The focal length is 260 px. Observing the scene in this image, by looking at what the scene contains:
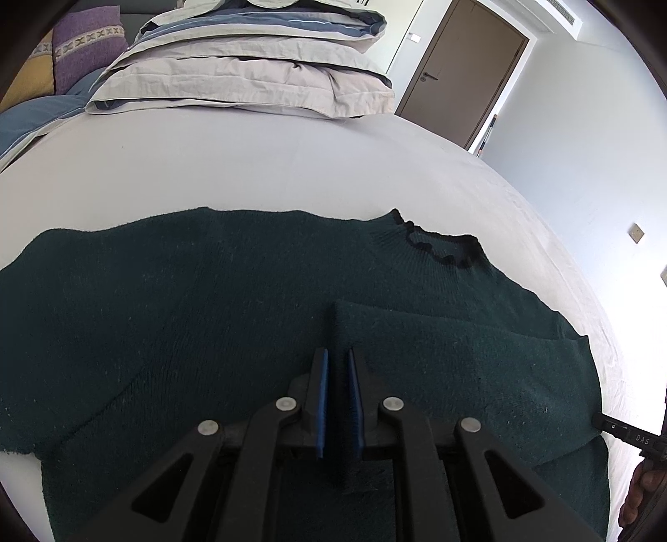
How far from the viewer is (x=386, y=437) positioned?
67 mm

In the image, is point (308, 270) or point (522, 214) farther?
point (522, 214)

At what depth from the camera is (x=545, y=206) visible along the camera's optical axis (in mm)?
1300

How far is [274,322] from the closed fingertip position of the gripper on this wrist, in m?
0.035

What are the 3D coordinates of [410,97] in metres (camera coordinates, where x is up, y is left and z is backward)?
(1.800, -0.740, -1.869)

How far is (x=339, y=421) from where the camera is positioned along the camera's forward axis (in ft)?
0.350

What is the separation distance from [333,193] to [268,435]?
0.764ft

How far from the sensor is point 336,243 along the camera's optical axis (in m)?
0.184

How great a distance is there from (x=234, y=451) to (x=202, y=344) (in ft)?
0.209

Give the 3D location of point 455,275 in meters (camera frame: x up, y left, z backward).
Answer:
(0.010, -0.109, -0.211)

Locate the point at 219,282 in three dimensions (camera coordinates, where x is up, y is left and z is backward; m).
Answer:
(0.003, 0.063, -0.134)

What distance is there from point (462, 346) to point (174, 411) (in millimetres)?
170

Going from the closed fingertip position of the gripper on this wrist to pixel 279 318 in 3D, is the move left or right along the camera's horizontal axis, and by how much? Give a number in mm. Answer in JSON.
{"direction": "left", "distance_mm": 28}

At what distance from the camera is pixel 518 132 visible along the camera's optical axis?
1478mm

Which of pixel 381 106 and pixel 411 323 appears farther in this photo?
pixel 381 106

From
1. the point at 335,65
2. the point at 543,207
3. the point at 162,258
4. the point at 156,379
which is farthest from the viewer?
the point at 543,207

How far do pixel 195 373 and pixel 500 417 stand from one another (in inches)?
7.12

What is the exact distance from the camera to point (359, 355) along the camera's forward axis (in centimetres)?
11.1

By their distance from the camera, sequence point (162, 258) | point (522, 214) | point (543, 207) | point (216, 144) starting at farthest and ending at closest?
point (543, 207) > point (522, 214) > point (216, 144) > point (162, 258)

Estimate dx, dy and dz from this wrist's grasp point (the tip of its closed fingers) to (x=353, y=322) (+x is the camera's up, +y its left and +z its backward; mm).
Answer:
(15, -12, -12)

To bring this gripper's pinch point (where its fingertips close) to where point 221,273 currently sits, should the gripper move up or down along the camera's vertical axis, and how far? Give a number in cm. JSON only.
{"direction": "up", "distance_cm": 4.2}

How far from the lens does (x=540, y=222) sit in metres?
0.620

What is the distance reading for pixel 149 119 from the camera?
0.284 metres

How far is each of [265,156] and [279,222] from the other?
0.147 m

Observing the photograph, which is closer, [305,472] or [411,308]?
[305,472]

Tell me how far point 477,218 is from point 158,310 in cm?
43.6

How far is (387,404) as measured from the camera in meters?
0.076
